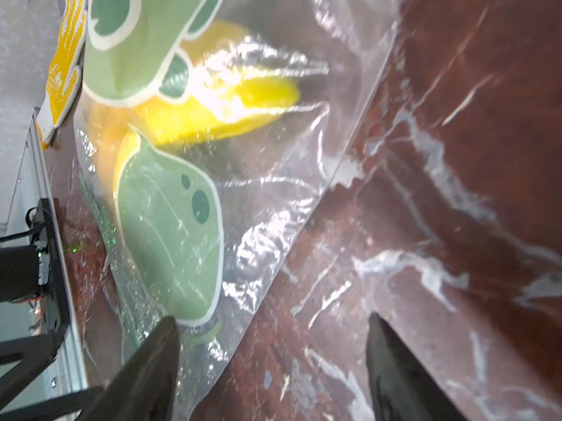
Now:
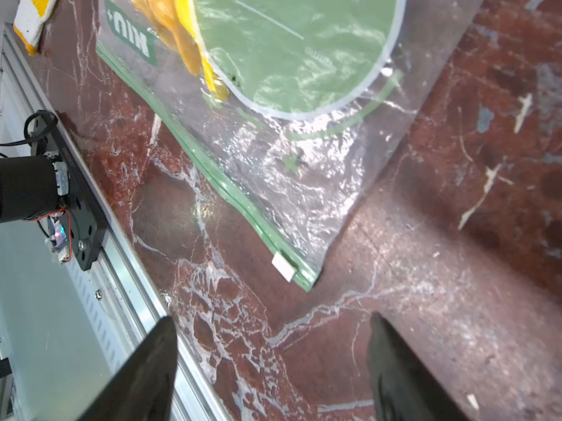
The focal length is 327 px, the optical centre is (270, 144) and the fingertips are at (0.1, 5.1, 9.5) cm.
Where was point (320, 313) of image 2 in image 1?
out of view
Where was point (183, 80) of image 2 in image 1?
[117, 248]
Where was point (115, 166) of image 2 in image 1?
[80, 274]
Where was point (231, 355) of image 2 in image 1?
out of view
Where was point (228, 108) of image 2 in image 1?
[138, 284]
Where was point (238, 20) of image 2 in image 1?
[142, 232]
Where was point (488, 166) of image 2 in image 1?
[267, 416]
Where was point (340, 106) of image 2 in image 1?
[194, 324]
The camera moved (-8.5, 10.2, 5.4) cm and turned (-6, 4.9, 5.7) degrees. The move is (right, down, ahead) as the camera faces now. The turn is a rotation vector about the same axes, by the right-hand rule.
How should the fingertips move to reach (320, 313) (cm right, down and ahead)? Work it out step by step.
Same point in image 1: out of view, so can't triangulate
Depth by eye ~ 17.0 cm
Right of the camera ~ 2.6 cm
Down from the camera ~ 8.2 cm
From the fingertips = (right, down, depth) - fingertips = (2.6, 8.2, 17.0) - (0.1, 5.1, 9.5) = (2.5, 3.1, 7.5) cm
Would closing now pinch that exact spot? no
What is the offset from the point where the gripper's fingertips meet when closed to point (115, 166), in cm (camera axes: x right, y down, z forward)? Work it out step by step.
Same point in image 1: (80, 274)
Lens distortion: small, but non-square pixels can throw off triangulation
Depth by eye ~ 30.9 cm
Right of the camera = (x - centre x) * depth / focal length = (115 - 270) * 30.9 / 327 = -14.6 cm
Down from the camera = (y - centre y) * depth / focal length = (166 - 144) * 30.9 / 327 = 2.1 cm
From the fingertips = (right, down, depth) - fingertips = (-14.6, 2.1, 30.9) - (0.1, 5.1, 9.5) = (-14.7, -3.0, 21.4) cm
Would closing now pinch that exact spot? no
